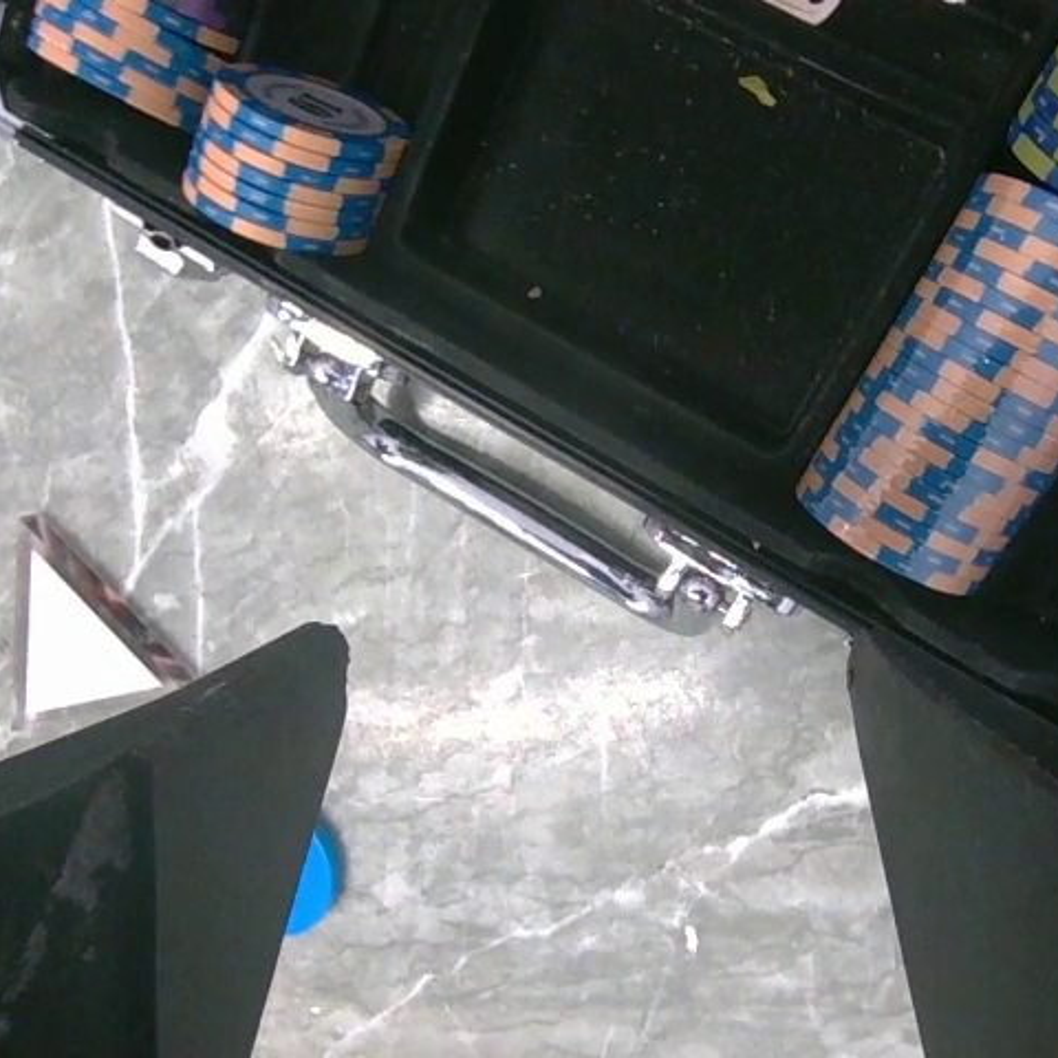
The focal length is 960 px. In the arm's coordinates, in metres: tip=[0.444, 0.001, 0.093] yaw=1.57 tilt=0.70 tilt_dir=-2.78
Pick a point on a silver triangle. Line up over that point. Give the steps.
Silver triangle: pixel (95, 660)
Going straight down, the gripper lands at: (673, 564)
Error right in the picture ≈ -0.181 m
Error up in the picture ≈ -0.049 m
Picture right, in the arm's axes = (cos(yaw), sin(yaw)) = (cos(1.57), sin(1.57)) = (0.001, 1.000)
Picture up, in the arm's axes = (-sin(yaw), cos(yaw)) = (-1.000, 0.001)
Move = error right * picture right + error up * picture up = -0.181 * (0.001, 1.000) + (-0.049) * (-1.000, 0.001) = (0.049, -0.181) m
New position = tip + move = (0.444, 0.001) + (0.049, -0.181) = (0.493, -0.180) m
Distance to move = sqrt(0.049^2 + (-0.181)^2) = 0.188 m
Lined up already (within 0.02 m)? 0.188 >= 0.02, so no
